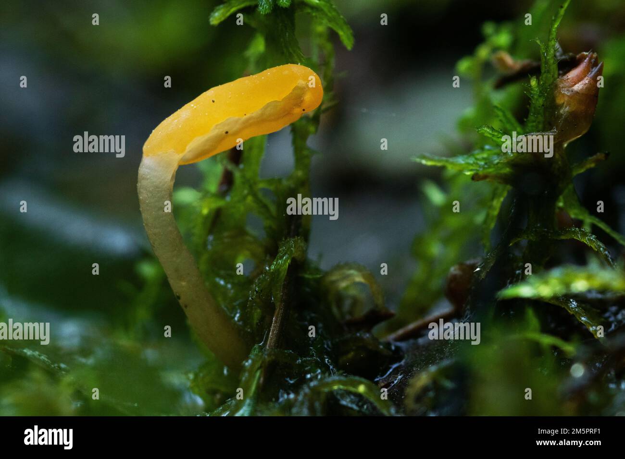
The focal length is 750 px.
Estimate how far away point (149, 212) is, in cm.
5.2
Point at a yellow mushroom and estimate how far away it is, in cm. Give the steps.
Pixel: (199, 144)
Endpoints: (184, 311), (244, 77)
Span in the image = √((244 − 184)² + (311 − 77)²) = 242 px
Real span ≈ 1.6 cm
Distance from the camera = focal length × real span / span in the image = 750 × 1.6 / 242 = 5.0 cm
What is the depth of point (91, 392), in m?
0.05
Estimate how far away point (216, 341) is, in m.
0.05
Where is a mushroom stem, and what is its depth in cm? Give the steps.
Pixel: (183, 261)
Endpoints: (143, 159), (232, 367)
Span in the image = √((232 − 143)² + (367 − 159)²) = 226 px
Real span ≈ 1.6 cm
Distance from the camera = focal length × real span / span in the image = 750 × 1.6 / 226 = 5.3 cm
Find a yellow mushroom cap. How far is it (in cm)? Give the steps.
Pixel: (237, 112)
Endpoints: (143, 151), (319, 80)
Span in the image = √((319 − 143)² + (151 − 80)²) = 190 px
Real span ≈ 1.3 cm
Distance from the camera = focal length × real span / span in the image = 750 × 1.3 / 190 = 5.1 cm
